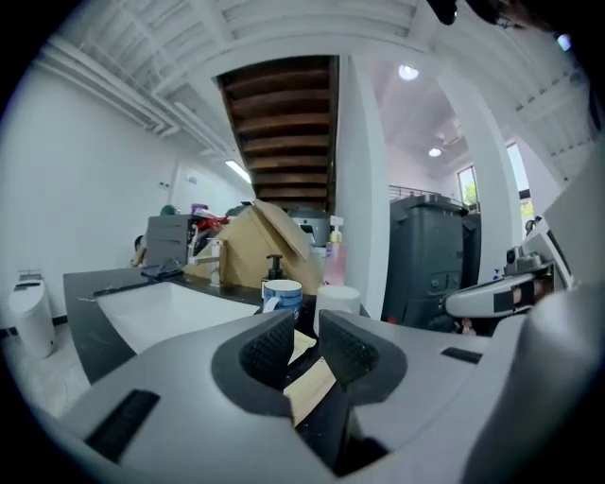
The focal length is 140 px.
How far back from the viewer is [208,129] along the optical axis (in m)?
1.605

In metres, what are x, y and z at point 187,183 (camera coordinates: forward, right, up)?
(2.095, -2.150, 1.030)

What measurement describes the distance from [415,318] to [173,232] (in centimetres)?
150.1

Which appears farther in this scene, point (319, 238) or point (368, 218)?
point (319, 238)

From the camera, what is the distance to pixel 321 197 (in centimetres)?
231.6

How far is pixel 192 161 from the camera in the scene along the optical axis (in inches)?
82.27

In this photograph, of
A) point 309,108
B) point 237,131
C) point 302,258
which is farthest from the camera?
point 237,131

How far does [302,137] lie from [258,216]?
1704 mm

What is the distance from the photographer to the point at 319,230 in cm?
147.3

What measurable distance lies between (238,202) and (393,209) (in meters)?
3.962

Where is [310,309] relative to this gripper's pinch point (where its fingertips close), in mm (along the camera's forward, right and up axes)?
(251, 9, -136)

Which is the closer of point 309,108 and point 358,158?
point 358,158

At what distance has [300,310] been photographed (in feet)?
0.866

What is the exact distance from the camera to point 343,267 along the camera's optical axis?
0.401m

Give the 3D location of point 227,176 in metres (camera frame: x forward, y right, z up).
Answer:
(3.192, -1.955, 1.613)

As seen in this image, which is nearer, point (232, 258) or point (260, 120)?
point (232, 258)

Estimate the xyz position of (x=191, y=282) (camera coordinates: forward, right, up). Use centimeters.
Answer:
(46.0, -44.2, -16.8)

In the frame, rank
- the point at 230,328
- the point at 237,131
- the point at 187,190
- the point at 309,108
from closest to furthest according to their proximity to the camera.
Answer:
1. the point at 230,328
2. the point at 309,108
3. the point at 237,131
4. the point at 187,190

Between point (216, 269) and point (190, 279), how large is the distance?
0.564ft

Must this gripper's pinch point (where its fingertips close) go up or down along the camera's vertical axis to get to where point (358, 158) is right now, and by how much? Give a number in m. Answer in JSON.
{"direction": "up", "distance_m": 0.623}

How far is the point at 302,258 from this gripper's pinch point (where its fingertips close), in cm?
34.2

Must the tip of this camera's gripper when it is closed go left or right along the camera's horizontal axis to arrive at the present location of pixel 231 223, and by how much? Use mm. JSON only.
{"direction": "left", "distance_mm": 273}

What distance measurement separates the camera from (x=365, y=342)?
0.178ft

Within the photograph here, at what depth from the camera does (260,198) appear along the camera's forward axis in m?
2.447

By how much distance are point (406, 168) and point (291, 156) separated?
11.330ft

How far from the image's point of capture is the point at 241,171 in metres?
2.877

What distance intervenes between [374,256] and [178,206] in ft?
9.656
